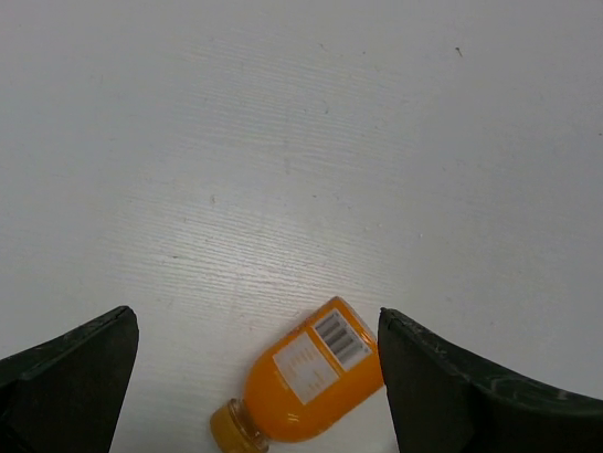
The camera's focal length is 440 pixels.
Input: Can I get the width of the orange bottle? Reply in plain English.
Output: Somewhere near 6.0 centimetres.
Input: From end to end, how long is the orange bottle? Reply in plain English.
Output: Looks like 11.8 centimetres.
